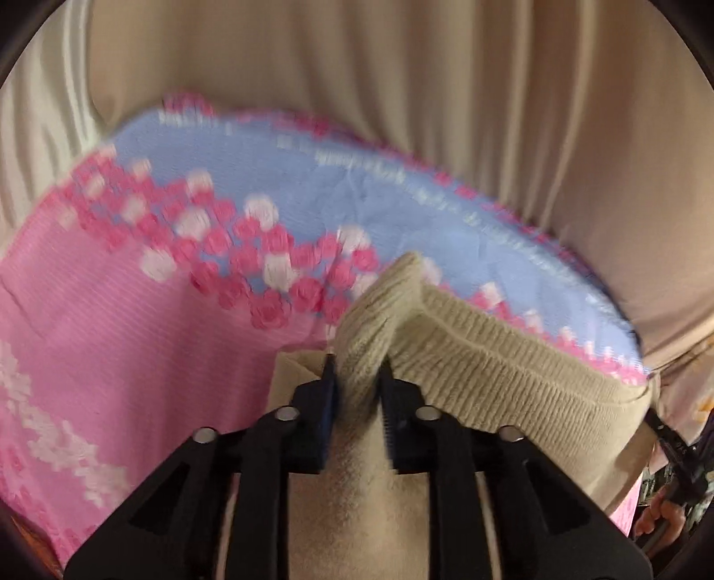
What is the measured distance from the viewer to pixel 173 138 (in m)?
0.28

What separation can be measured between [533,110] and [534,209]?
21.3 cm

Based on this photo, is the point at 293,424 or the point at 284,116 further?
the point at 284,116

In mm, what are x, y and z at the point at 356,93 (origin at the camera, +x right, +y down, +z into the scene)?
(0, -293, 328)

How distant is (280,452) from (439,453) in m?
0.04

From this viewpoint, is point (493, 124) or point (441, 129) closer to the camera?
point (493, 124)

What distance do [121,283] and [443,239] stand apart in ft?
1.21

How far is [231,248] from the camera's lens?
9.48 inches

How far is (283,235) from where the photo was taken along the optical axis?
0.27 metres

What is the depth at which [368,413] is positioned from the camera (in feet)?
0.35

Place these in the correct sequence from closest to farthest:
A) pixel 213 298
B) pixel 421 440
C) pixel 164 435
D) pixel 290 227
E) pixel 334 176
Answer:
pixel 421 440 < pixel 164 435 < pixel 213 298 < pixel 290 227 < pixel 334 176

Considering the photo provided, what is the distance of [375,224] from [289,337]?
166 mm

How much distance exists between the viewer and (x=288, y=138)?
0.34 m

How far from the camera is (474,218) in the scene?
15.30 inches

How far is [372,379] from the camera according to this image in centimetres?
10.9

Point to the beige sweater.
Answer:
[513,370]

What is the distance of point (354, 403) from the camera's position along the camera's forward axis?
4.15 inches

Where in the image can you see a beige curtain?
(402, 112)

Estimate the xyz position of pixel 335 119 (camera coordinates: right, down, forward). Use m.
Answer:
(-0.034, -0.282, 0.388)
